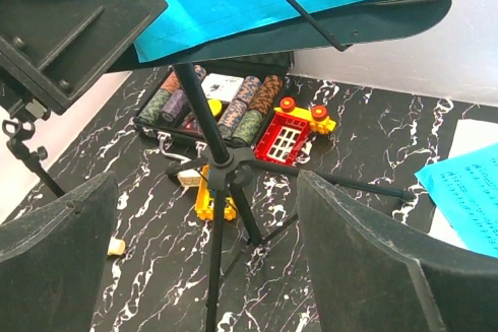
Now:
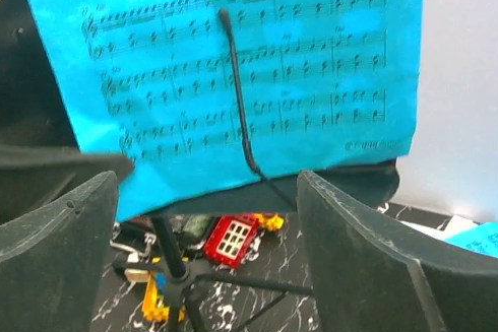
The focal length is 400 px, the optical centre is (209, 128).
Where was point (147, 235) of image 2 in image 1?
[198, 142]
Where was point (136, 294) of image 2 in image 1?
[190, 198]
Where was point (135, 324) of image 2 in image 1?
[190, 223]
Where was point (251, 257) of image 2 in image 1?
[302, 160]
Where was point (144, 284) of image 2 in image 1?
[196, 188]
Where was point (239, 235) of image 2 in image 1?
[290, 140]
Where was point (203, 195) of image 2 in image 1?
[235, 39]
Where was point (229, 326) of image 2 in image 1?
[280, 223]
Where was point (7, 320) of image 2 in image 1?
on the gripper
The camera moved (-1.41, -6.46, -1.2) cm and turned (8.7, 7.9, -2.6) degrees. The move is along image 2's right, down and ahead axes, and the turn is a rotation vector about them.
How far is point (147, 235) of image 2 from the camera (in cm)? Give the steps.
Match in image 1: (198, 142)
Lens distortion: small
Without the rotation = (198, 142) rotated by (-8.7, -7.9, 2.6) degrees = (139, 202)
Parallax in y = 202 - 235 = -33 px
Pixels from centre = 202 - 128 = 74 px
Depth = (focal length * move down - pixels from centre * move ahead) / parallax = (400 * (-6.46) - 74 * (-1.2)) / (-33) = (-2584 - (-88.8)) / (-33) = -2495.2 / (-33) = 75.6 cm
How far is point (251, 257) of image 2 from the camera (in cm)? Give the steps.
Match in image 1: (302, 160)
Lens distortion: small
Without the rotation = (302, 160) rotated by (-8.7, -7.9, 2.6) degrees = (244, 224)
Parallax in y = 224 - 257 = -33 px
Pixels from centre = 224 - 128 = 96 px
Depth = (focal length * move down - pixels from centre * move ahead) / parallax = (400 * (-6.46) - 96 * (-1.2)) / (-33) = (-2584 - (-115.2)) / (-33) = -2468.8 / (-33) = 74.8 cm
